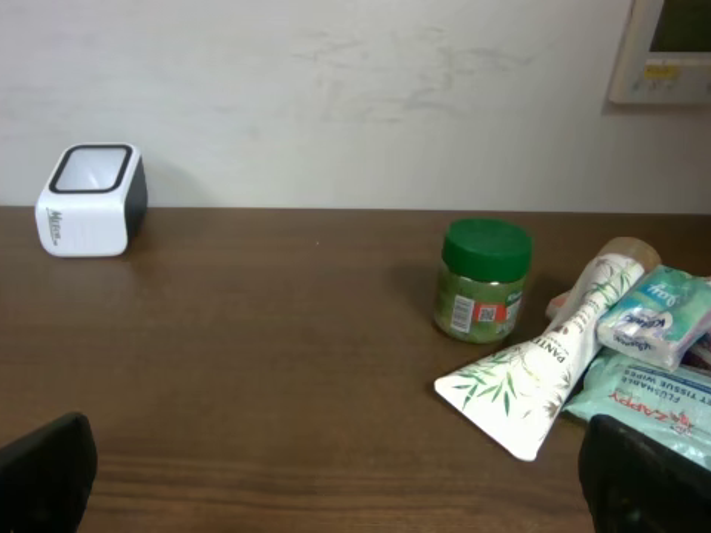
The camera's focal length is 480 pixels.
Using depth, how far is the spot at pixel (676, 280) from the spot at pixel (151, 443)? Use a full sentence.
The distance separating the spot at pixel (676, 280) and the spot at pixel (151, 443) is roughly 374 millimetres.
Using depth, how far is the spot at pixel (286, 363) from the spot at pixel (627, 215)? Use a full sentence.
The distance separating the spot at pixel (286, 363) and the spot at pixel (627, 215) is roughly 514 millimetres.
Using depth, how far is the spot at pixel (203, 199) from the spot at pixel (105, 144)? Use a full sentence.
The distance separating the spot at pixel (203, 199) and the spot at pixel (105, 144) is roughly 134 millimetres.
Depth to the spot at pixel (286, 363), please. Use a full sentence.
The depth of the spot at pixel (286, 363) is 368 millimetres.
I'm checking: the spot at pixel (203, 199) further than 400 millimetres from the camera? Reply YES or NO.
YES.
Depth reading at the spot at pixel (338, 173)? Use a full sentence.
The range from the camera to the spot at pixel (338, 173) is 614 millimetres.
